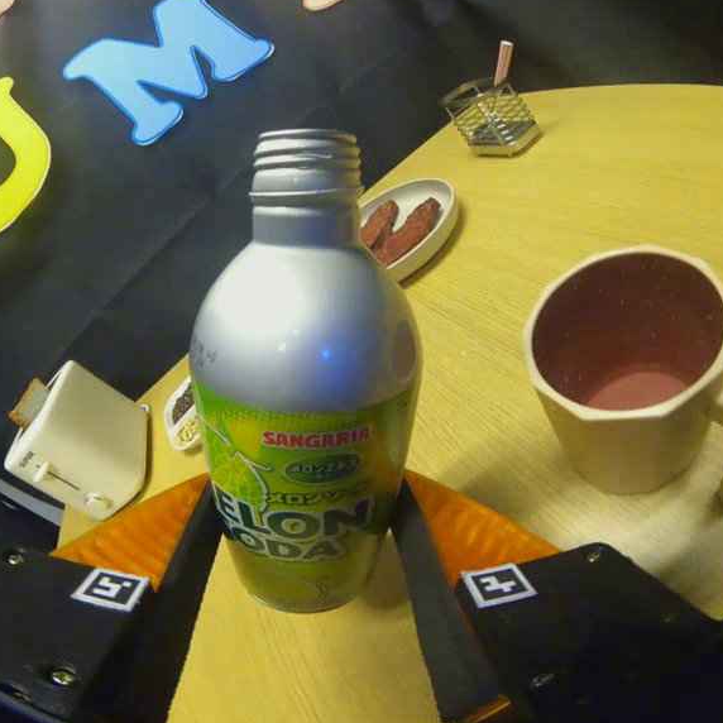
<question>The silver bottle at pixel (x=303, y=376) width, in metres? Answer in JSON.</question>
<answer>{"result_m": 0.054}</answer>
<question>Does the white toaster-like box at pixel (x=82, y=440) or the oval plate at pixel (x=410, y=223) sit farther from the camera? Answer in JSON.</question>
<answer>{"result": "oval plate"}</answer>
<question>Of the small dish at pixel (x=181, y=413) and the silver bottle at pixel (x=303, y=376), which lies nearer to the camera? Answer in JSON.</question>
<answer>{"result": "silver bottle"}</answer>
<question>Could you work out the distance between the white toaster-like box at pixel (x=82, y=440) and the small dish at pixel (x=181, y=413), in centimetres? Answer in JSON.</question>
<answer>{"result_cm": 12.4}</answer>
